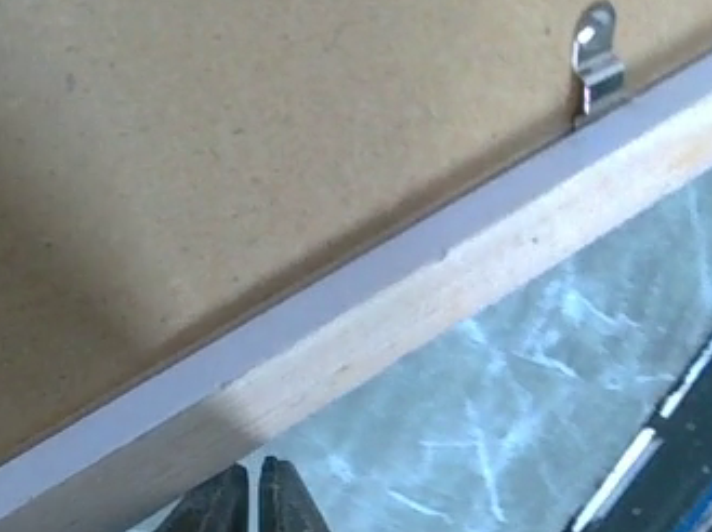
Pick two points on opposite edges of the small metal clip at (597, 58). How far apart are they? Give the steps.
Physical size ~ 1.8 cm
Edge pixels: (595, 3), (600, 113)
Apparent size = sqrt((600 - 595)**2 + (113 - 3)**2) = 110 px
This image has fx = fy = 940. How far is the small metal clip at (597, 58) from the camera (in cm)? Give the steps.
Depth = focal length * physical size / apparent size = 940 * 1.8 / 110 = 15.4 cm
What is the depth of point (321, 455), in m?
0.175
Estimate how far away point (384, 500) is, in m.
0.195
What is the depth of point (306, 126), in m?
0.125
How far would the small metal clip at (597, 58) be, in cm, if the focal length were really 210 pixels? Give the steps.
Depth = focal length * physical size / apparent size = 210 * 1.8 / 110 = 3.4 cm
